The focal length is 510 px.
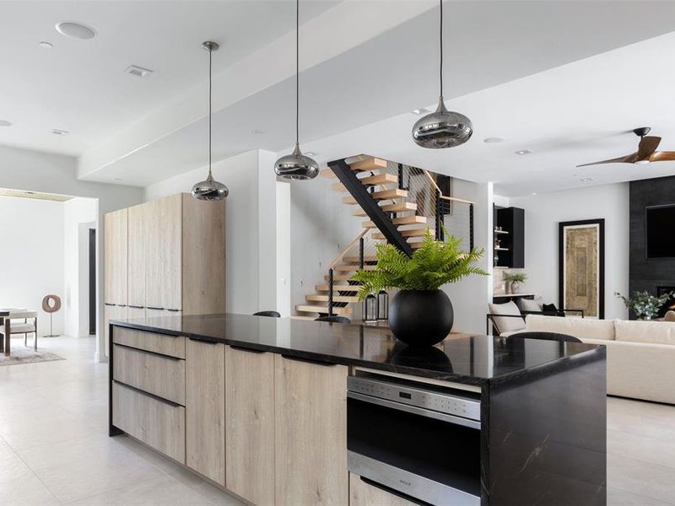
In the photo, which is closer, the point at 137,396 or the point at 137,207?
the point at 137,396

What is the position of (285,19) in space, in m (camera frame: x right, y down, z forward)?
(-0.36, -1.61, 3.49)

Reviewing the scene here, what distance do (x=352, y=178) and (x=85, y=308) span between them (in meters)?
6.33

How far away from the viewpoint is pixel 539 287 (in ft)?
34.1

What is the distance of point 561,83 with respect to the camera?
450 centimetres

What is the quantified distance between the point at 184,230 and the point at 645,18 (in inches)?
183

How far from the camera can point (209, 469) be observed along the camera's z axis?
9.19ft

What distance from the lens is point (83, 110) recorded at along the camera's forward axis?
533 centimetres

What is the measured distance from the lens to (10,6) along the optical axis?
3265mm

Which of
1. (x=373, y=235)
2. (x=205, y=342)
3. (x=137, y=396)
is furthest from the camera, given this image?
(x=373, y=235)

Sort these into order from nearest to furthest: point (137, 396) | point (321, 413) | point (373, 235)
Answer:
1. point (321, 413)
2. point (137, 396)
3. point (373, 235)

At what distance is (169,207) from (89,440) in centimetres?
292

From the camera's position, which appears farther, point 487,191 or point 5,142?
point 487,191

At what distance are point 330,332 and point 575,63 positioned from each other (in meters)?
3.02

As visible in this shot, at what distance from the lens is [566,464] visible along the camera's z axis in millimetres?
2014

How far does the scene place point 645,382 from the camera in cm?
471

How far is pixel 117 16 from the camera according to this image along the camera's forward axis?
341 centimetres

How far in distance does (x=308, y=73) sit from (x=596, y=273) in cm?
810

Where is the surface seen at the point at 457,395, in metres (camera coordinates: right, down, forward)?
(0.40, 0.47, 1.68)

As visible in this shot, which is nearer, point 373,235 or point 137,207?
point 137,207

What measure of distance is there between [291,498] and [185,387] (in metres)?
1.07

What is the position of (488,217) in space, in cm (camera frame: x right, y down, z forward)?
(267, -64, 903)

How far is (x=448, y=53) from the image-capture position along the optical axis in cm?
313
